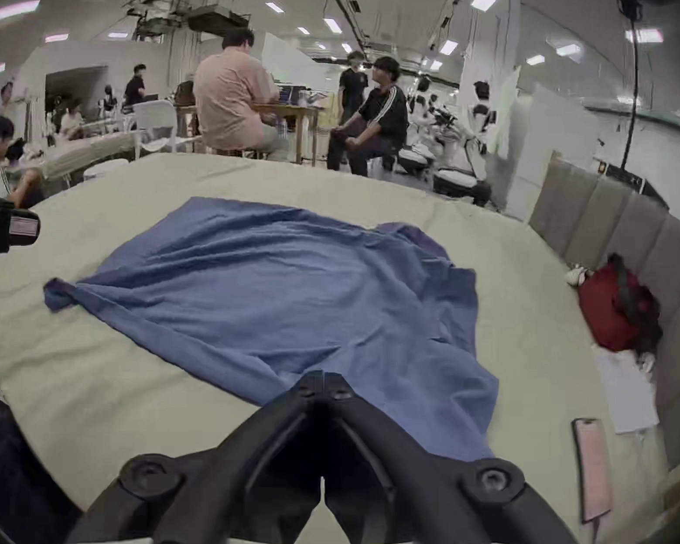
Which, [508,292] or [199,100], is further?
[199,100]

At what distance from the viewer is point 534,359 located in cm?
30.0

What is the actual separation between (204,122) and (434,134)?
323.9cm

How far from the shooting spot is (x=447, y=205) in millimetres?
859

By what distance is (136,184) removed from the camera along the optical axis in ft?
2.074

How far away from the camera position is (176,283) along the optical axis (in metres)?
0.312

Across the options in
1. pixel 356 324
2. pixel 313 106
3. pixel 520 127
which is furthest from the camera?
pixel 520 127

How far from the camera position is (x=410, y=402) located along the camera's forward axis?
0.226 meters

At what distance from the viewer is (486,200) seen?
8.267 feet

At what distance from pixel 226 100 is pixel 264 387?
1598 mm

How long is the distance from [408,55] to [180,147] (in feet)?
25.188

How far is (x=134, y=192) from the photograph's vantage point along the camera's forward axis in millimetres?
574

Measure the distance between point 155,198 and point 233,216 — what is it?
31.3 centimetres

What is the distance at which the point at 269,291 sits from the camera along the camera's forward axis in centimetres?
34.0

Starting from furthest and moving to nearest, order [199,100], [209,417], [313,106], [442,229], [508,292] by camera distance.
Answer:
[313,106]
[199,100]
[442,229]
[508,292]
[209,417]

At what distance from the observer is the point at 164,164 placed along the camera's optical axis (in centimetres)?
84.8

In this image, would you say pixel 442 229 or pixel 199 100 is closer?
pixel 442 229

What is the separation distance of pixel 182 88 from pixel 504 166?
3.811 metres

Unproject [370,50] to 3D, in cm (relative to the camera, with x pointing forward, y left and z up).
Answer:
(566.4, -104.0, 687.1)

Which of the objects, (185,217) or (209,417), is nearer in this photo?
(209,417)

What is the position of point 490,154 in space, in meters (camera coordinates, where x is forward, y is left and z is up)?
(2.645, -2.003, 1.520)

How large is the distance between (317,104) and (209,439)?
2257 mm

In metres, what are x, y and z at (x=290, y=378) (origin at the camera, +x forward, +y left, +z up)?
(0.237, 0.050, -0.110)
